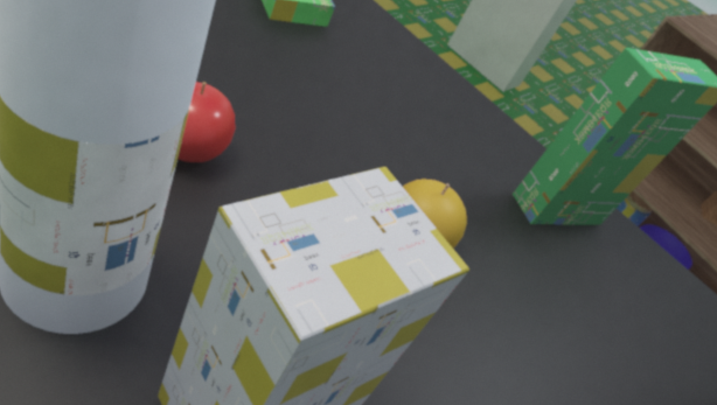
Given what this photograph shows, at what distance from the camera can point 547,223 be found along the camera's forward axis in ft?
1.990

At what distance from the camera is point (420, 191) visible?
485mm

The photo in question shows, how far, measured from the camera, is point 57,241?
1.004ft

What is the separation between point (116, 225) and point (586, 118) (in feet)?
1.305

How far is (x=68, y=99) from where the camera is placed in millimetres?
246

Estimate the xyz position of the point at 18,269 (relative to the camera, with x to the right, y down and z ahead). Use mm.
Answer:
(-182, 36, 330)

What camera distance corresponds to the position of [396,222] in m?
0.283

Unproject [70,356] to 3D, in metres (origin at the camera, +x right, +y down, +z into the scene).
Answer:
(-0.164, 0.088, 0.357)

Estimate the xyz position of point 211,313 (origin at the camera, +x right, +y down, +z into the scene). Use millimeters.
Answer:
(-65, 49, 279)

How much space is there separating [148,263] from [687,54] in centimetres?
173.2

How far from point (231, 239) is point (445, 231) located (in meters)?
0.257

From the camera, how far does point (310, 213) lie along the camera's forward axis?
26.7cm

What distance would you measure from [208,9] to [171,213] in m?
0.229

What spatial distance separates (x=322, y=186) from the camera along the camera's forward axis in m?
0.281

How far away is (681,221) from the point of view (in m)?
1.594

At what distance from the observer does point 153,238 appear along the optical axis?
0.352 metres
